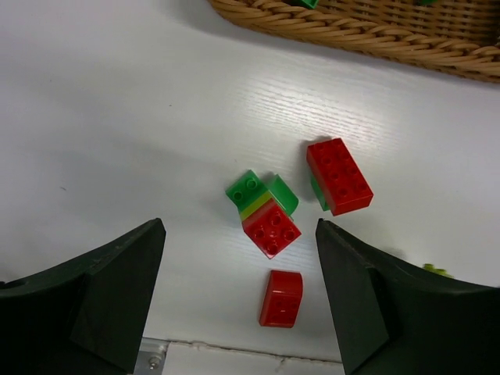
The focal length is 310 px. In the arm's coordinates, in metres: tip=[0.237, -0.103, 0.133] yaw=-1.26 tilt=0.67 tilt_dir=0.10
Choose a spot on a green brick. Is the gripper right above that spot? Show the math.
Green brick: pixel (248, 187)
Where the gripper would land: (220, 176)
Offset right in the image ≈ 0.023 m
Offset up in the image ≈ -0.009 m
Image right, in the arm's axes = (cos(yaw), sin(yaw)) = (cos(-1.26), sin(-1.26)) = (0.306, -0.952)
Image up, in the arm's axes = (-sin(yaw), cos(yaw)) = (0.952, 0.306)
Move = offset right × image right + offset up × image up = 0.023 × (0.306, -0.952) + (-0.009) × (0.952, 0.306) = (-0.002, -0.025) m
Goal = tip + move = (0.237, -0.103) + (-0.002, -0.025) = (0.235, -0.128) m
Distance to move = √((-0.002)² + (-0.025)²) = 0.025 m
Lined up (within 0.02 m)? 0.025 ≥ 0.02, so no
